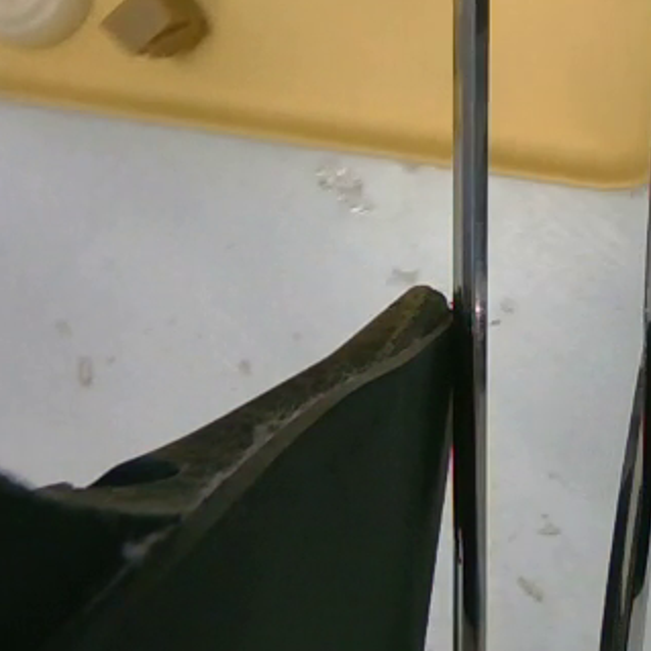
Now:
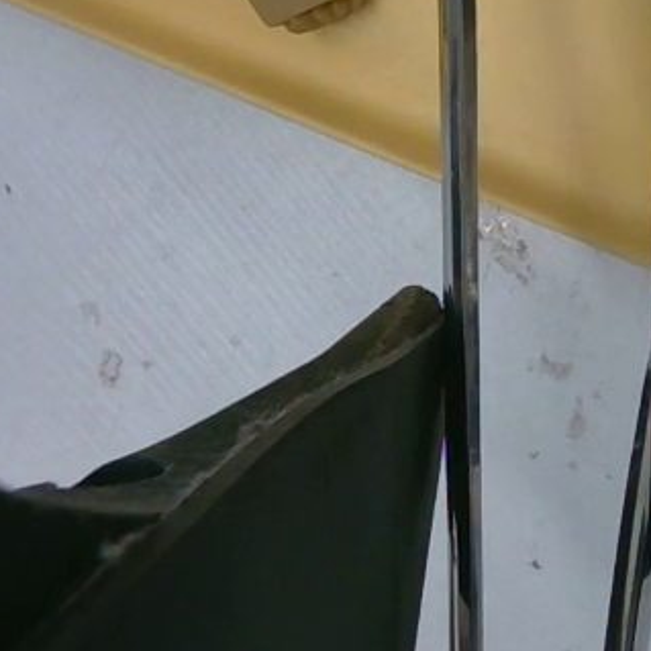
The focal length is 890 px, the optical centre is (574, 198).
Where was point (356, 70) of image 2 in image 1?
[212, 82]
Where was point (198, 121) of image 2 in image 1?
[113, 153]
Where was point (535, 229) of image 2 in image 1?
[366, 169]
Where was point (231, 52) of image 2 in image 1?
[124, 93]
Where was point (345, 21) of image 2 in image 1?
[198, 46]
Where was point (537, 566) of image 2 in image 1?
hidden
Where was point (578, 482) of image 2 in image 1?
hidden
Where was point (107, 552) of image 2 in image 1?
on the gripper
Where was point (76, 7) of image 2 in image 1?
[11, 88]
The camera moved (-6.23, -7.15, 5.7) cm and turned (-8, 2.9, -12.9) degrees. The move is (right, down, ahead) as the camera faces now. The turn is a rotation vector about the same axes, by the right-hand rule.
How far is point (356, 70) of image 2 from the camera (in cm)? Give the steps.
Match in image 1: (212, 82)
Lens distortion: small
Without the rotation = (212, 82) rotated by (8, -2.9, 12.9) degrees = (196, -140)
Disparity in y = -140 - 70 = -210 px
Pixels from centre = -140 - 198 = -338 px
Depth = (focal length · move down - pixels from centre · move ahead) / disparity = (890 · (-7.15) - (-338) · 5.7) / (-210) = (-6363.5 - (-1926.6)) / (-210) = -4436.9 / (-210) = 21.1 cm
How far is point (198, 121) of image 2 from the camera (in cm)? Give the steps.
Match in image 1: (113, 153)
Lens distortion: small
Without the rotation = (113, 153) rotated by (8, -2.9, 12.9) degrees = (79, -89)
Disparity in y = -89 - 121 = -210 px
Pixels from centre = -89 - 198 = -287 px
Depth = (focal length · move down - pixels from centre · move ahead) / disparity = (890 · (-7.15) - (-287) · 5.7) / (-210) = (-6363.5 - (-1635.9)) / (-210) = -4727.6 / (-210) = 22.5 cm
